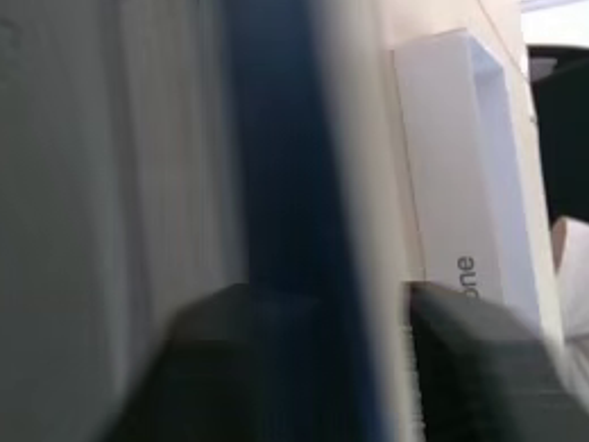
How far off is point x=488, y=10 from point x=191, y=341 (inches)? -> 20.1 inches
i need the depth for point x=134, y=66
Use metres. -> 0.142 metres
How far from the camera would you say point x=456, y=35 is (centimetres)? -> 31.4 centimetres
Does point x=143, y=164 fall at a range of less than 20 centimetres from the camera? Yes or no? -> yes
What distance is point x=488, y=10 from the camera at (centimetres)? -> 55.3 centimetres
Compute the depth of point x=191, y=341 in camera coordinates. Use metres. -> 0.077 metres
